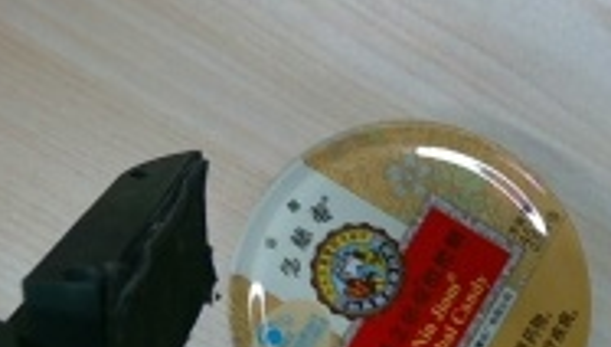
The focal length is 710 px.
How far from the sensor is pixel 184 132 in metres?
0.165

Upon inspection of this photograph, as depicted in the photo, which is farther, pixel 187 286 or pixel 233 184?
pixel 233 184

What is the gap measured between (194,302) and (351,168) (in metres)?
0.049

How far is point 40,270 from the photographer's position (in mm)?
73

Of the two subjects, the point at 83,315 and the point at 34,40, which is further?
the point at 34,40

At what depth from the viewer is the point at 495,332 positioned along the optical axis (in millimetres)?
133

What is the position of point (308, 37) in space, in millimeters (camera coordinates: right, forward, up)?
(1, 163, 31)

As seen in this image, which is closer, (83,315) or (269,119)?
(83,315)

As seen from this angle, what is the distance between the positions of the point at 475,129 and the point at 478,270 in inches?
1.49

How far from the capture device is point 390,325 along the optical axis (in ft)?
0.444

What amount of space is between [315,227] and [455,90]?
49mm

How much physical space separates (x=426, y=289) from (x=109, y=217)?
71mm

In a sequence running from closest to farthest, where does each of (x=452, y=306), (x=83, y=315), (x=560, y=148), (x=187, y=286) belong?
(x=83, y=315), (x=187, y=286), (x=452, y=306), (x=560, y=148)

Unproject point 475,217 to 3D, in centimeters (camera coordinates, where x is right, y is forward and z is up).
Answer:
(3.3, 13.5, -0.8)

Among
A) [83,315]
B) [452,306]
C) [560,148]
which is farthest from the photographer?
[560,148]

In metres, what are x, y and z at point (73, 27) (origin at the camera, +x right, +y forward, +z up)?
(-0.053, 0.168, 0.034)

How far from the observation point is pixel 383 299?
13.6cm

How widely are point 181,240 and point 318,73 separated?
0.262 ft

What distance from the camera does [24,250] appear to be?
0.550 feet

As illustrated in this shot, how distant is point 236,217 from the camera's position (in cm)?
16.3

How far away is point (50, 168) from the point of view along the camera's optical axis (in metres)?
0.168

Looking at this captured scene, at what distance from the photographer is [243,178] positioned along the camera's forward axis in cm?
16.3
